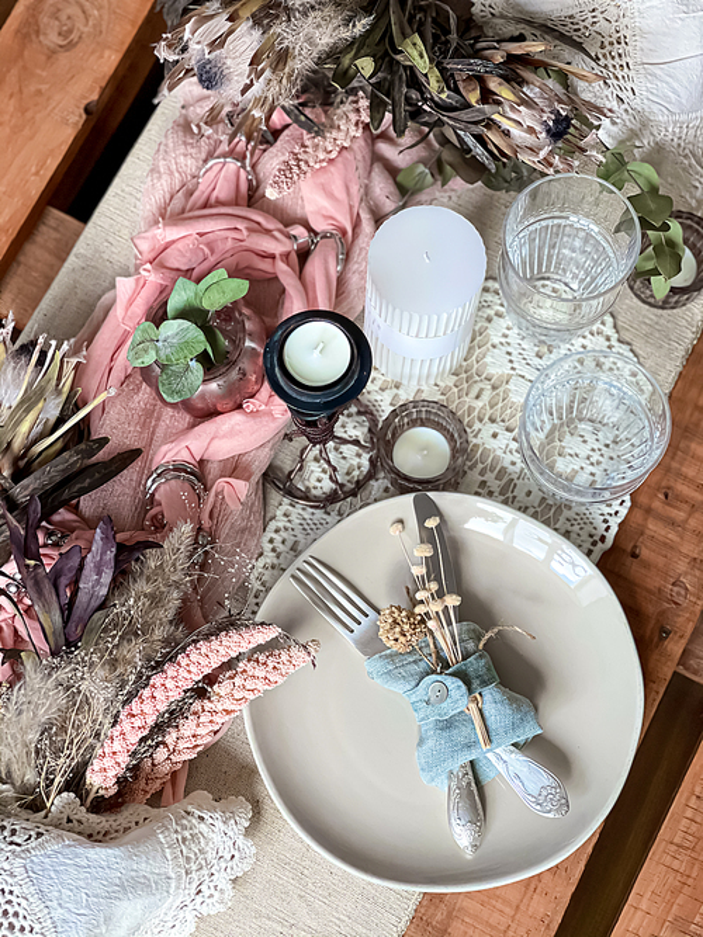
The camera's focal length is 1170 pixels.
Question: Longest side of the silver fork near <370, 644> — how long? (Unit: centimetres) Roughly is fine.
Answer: 22 centimetres

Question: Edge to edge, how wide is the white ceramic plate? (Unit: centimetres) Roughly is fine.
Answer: 26 centimetres

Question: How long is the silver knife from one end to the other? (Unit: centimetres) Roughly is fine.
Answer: 21 centimetres

